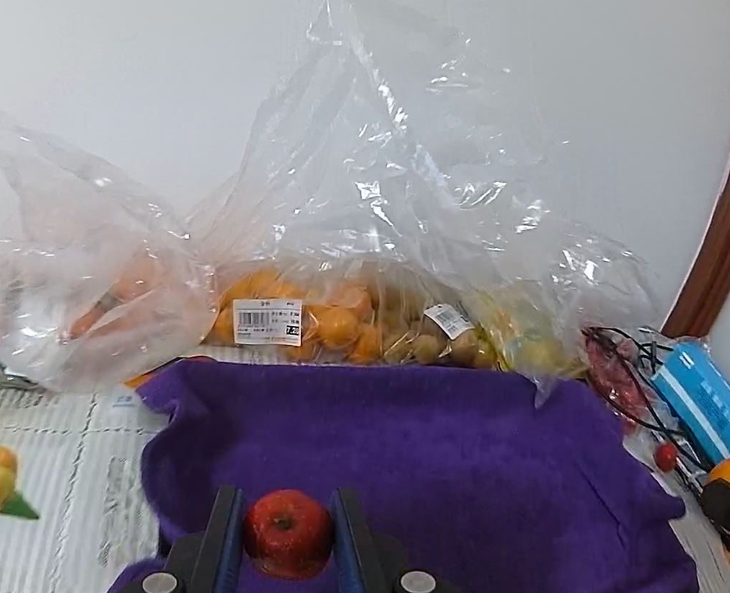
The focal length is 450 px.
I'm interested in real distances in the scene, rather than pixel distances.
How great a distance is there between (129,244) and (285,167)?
0.311ft

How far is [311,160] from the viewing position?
0.728ft

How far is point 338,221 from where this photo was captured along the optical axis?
204 millimetres

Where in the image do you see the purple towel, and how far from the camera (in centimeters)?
[402,436], 30.3 centimeters

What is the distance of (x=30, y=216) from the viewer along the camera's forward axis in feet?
0.669

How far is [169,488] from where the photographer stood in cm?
18.6

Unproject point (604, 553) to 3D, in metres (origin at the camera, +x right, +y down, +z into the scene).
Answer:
(0.179, 0.164, 0.241)

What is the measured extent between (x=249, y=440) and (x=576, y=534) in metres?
0.239

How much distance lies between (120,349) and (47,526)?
0.116 metres

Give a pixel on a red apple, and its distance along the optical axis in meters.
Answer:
[290,531], 0.096 meters

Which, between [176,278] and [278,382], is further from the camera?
[278,382]

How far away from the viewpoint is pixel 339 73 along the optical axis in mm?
202

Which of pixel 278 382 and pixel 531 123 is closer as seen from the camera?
pixel 278 382

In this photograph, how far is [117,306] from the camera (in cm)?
24.1

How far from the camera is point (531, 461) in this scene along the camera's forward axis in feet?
1.009

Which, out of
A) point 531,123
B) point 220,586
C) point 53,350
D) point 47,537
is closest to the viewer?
point 220,586

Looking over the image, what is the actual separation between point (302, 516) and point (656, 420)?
1.377 feet

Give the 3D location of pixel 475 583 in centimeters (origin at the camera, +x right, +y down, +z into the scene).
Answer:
(7.0, 15.7, 20.9)

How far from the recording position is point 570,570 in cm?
22.7
